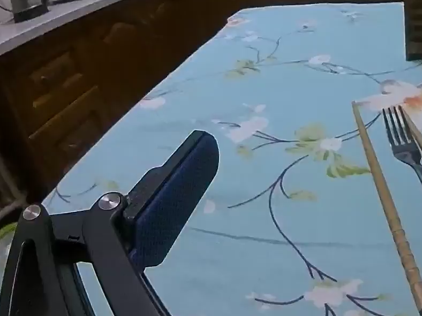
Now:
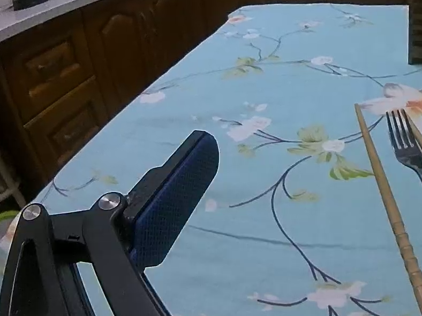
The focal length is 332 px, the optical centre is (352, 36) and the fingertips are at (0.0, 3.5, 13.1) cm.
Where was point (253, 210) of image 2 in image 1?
[250, 210]
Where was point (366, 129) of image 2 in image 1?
[363, 126]
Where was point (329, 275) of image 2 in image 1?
[325, 273]
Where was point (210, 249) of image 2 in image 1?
[209, 250]
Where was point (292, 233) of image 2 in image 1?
[289, 233]
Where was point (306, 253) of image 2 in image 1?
[303, 252]
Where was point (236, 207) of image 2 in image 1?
[235, 207]
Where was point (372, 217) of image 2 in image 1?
[369, 214]
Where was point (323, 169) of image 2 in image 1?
[320, 168]
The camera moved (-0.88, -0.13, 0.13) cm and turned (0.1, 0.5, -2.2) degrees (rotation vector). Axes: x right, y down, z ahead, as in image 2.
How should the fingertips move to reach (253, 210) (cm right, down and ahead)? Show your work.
In image 1: (250, 210)
Lens distortion: too large to triangulate
Depth by eye ≈ 20.3 cm
Right of the camera ≈ -7.0 cm
Down from the camera ≈ 12.2 cm
From the fingertips = (right, down, depth) − fingertips = (-7.0, 12.2, 20.3) − (0.0, 3.5, 13.1) = (-7.0, 8.7, 7.2) cm
Between the fingers? no
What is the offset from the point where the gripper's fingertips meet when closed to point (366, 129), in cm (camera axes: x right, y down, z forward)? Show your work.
In image 1: (363, 126)
Lens distortion: small
Without the rotation = (363, 126) rotated by (-0.1, -0.5, 2.2) degrees = (357, 127)
Disparity in x = 357 − 366 = -9 px, too small to triangulate
Depth by eye ≈ 30.6 cm
Right of the camera ≈ 1.3 cm
Down from the camera ≈ 8.8 cm
From the fingertips = (right, down, depth) − fingertips = (1.3, 8.8, 30.6) − (0.0, 3.5, 13.1) = (1.3, 5.3, 17.5) cm
Between the fingers? no
